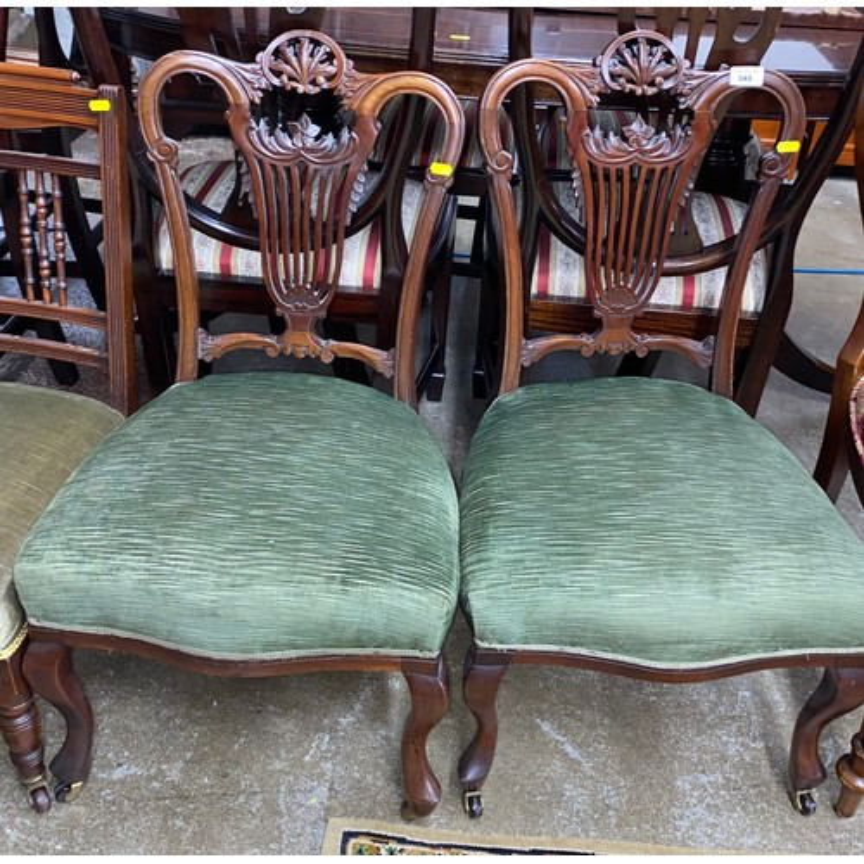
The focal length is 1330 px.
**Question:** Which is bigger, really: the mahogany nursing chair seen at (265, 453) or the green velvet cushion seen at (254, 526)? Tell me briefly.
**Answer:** The mahogany nursing chair is bigger.

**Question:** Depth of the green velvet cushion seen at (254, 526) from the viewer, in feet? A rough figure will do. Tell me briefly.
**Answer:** Approximately 5 feet.

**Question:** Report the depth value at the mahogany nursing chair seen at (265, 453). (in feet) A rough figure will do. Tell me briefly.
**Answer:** About 5 feet from the camera.

